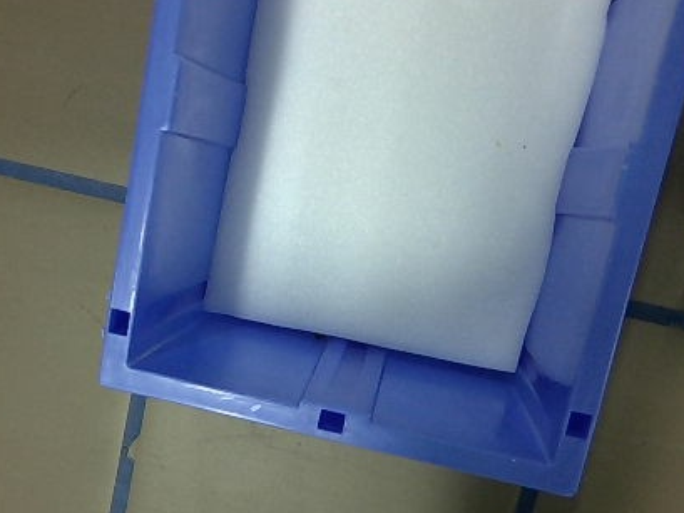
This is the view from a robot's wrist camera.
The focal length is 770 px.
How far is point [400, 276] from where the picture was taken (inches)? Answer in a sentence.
The camera is separated from point [400, 276] by 16.2 inches.
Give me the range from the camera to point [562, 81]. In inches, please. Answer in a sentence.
The depth of point [562, 81] is 15.6 inches.
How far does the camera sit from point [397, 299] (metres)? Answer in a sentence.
Point [397, 299] has a depth from the camera of 0.412 metres.
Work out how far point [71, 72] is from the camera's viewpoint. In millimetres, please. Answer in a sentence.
Point [71, 72] is at a depth of 449 millimetres.
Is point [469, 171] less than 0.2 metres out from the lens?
no
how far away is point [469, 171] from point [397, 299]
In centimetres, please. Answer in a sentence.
Measured point to point, point [397, 299] and point [469, 171] are 7.6 centimetres apart.
